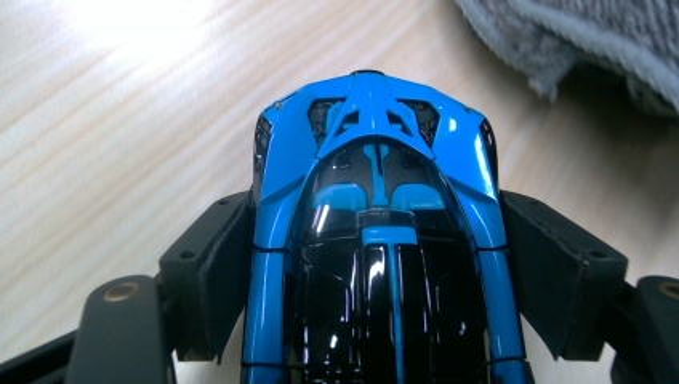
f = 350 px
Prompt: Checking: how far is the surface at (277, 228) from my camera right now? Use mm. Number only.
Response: 75

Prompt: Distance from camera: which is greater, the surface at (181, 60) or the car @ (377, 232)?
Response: surface at (181, 60)

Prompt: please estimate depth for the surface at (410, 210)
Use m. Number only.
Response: 0.076

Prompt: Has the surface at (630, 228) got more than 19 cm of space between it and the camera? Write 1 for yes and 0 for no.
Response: 0

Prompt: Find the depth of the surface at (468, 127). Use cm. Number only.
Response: 8.5

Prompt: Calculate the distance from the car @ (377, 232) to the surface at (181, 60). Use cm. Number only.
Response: 11.0

